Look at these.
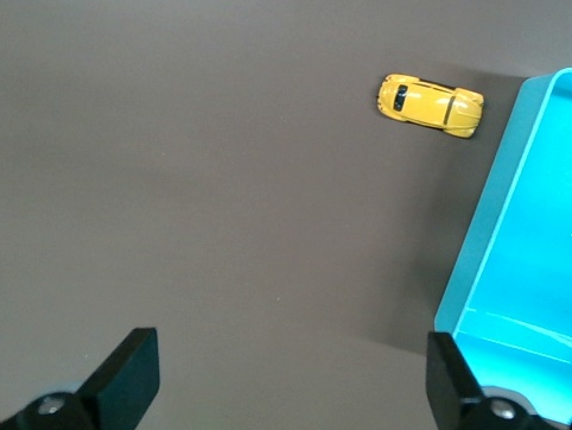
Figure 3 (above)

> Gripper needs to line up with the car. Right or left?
Right.
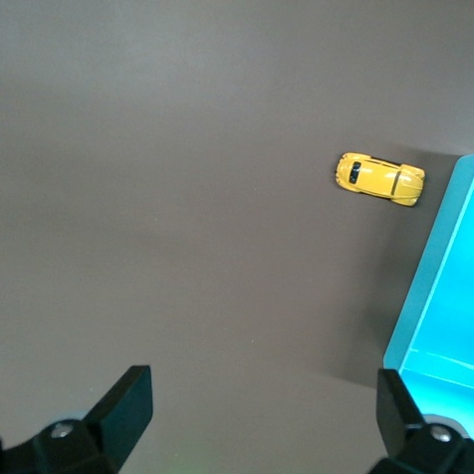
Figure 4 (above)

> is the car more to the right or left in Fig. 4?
Right.
